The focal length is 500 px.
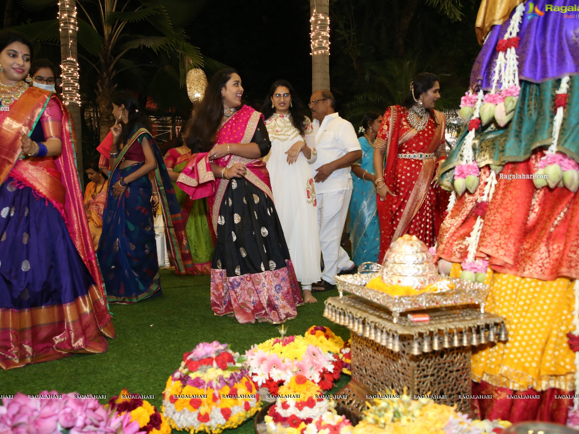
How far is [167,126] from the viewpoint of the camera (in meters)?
16.1

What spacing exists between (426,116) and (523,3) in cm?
230

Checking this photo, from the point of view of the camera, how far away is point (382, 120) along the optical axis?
15.3 feet

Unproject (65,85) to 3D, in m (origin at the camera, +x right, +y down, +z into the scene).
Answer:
(-3.33, -1.96, 7.41)

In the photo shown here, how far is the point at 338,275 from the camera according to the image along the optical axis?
2.20 m

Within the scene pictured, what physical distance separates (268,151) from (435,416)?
257 cm

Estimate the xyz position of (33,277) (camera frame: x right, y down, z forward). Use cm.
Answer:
(-155, 37, 300)

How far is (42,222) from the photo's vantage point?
307 centimetres

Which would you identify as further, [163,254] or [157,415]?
[163,254]

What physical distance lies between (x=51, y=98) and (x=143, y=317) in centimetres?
185

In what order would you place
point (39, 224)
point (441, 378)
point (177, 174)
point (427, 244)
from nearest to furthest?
1. point (441, 378)
2. point (39, 224)
3. point (427, 244)
4. point (177, 174)

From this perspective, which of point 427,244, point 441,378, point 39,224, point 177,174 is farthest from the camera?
point 177,174

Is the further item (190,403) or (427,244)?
(427,244)

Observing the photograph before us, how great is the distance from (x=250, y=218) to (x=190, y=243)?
242 centimetres

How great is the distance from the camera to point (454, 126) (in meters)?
10.8

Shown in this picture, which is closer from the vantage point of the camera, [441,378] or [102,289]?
[441,378]

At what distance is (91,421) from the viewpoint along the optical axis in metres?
1.70

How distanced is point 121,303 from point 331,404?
311 cm

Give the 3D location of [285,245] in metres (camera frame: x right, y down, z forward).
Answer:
(-0.04, 0.22, 3.94)

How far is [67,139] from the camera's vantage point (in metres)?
3.32

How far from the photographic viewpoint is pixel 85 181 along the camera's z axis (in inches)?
483

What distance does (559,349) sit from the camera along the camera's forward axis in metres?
1.91

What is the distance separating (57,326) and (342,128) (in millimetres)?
2979
